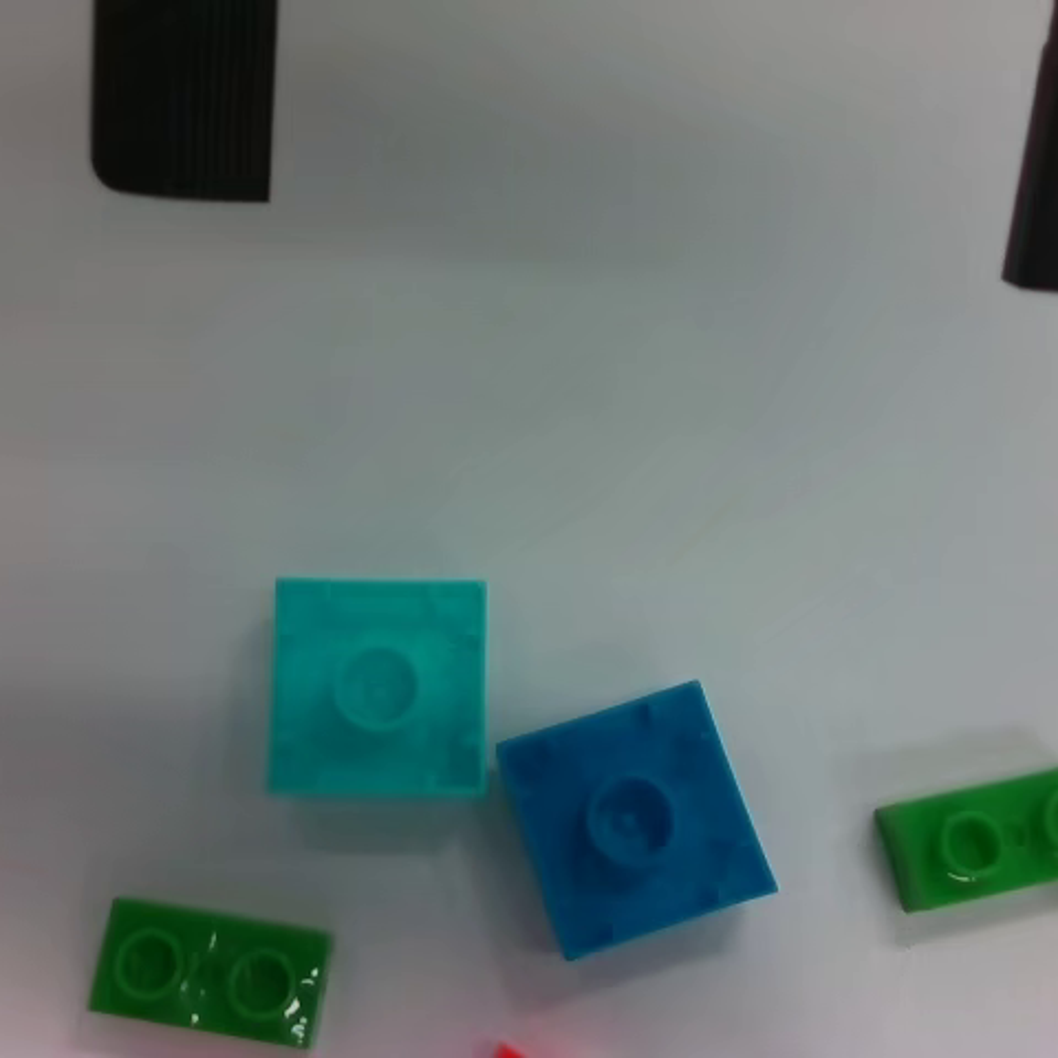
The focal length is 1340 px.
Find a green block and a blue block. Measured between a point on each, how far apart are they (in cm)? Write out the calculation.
Green block: at (1037, 827), depth ≈ 19.5 cm
Blue block: at (627, 794), depth ≈ 19.3 cm
Offset across the image ≈ 5.9 cm
Depth offset = 19.5 − 19.3 = 0.2 cm
Total distance = √(offset across the image² + depth offset²) = √(5.9² + 0.2²) = 5.9 cm
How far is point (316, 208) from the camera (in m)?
0.23
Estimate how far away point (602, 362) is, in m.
0.22
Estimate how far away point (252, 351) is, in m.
0.22
